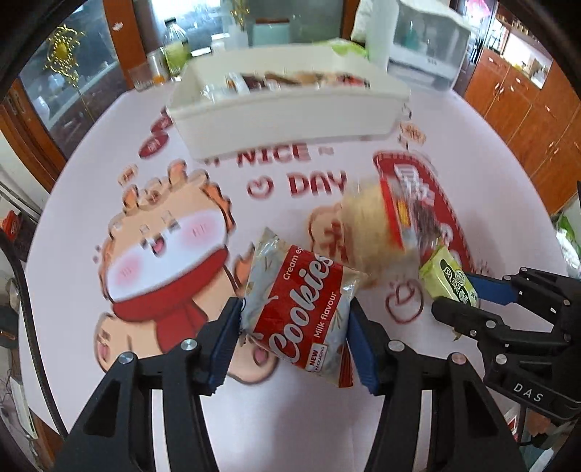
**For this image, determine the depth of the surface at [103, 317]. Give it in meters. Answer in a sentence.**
The surface at [103, 317] appears at a camera distance of 0.173 meters.

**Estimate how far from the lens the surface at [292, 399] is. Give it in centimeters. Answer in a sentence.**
The depth of the surface at [292, 399] is 15.3 centimeters.

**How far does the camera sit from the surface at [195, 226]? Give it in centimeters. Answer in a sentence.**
From the viewpoint of this photo, the surface at [195, 226] is 22.3 centimeters away.

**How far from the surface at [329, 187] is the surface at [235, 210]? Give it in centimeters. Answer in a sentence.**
The segment joining the surface at [235, 210] and the surface at [329, 187] has a length of 10.7 centimeters.

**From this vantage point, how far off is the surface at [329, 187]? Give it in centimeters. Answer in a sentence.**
In camera coordinates, the surface at [329, 187] has a depth of 24.6 centimeters.

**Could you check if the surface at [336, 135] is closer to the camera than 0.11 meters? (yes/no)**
no

